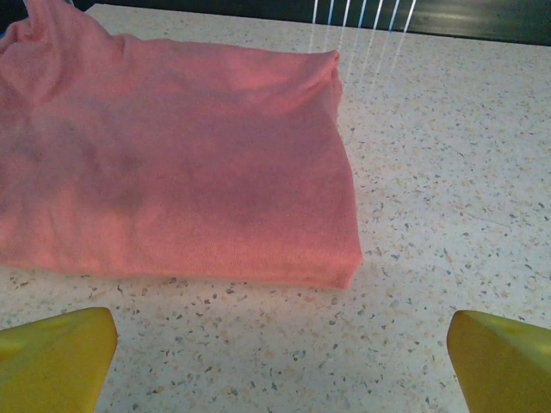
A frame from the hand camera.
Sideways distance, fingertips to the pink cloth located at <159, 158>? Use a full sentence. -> To be in line with the pink cloth located at <159, 158>, the fingertips should slide 2.5 in left.
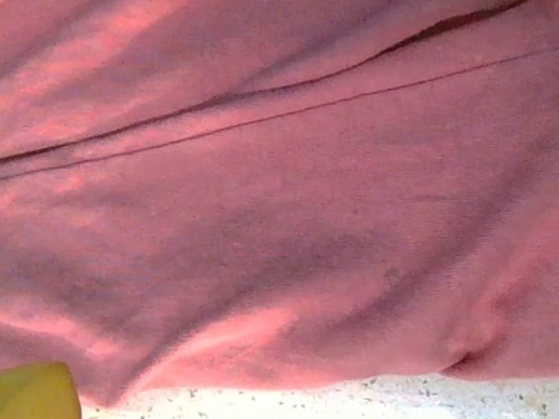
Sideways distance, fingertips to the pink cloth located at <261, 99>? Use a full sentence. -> To be in line with the pink cloth located at <261, 99>, the fingertips should slide 1.4 in left.
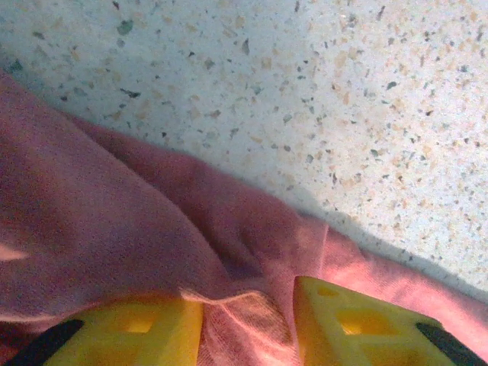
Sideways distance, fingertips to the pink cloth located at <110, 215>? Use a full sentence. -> To be in line with the pink cloth located at <110, 215>, the fingertips should slide 1.4 in left.
